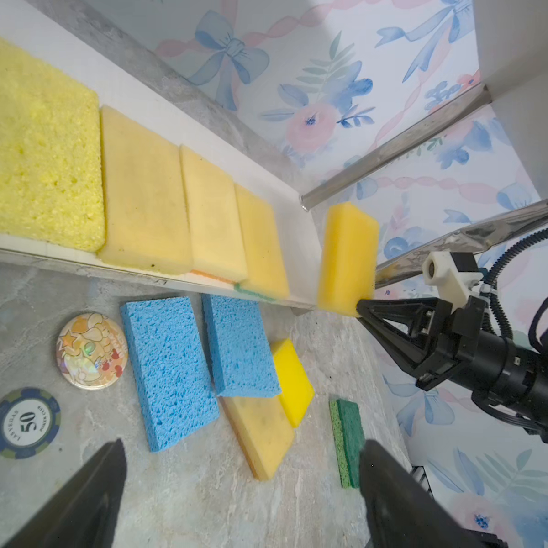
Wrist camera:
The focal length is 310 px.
**To place the orange-yellow sponge near 350,227 at the blue poker chip near 25,421, which direction across the image would it travel, left or right?**
left

**Would the gripper's fingertips be past the orange-yellow sponge near 350,227 after a 5 in push forward?**
no

**The blue poker chip near 25,421 remains still. In the picture, must the orange-yellow sponge near 350,227 travel down or up to get to it?**
down

**From where the camera sits, is the orange-yellow sponge near 350,227 farther or closer than the blue poker chip near 25,421?**
farther

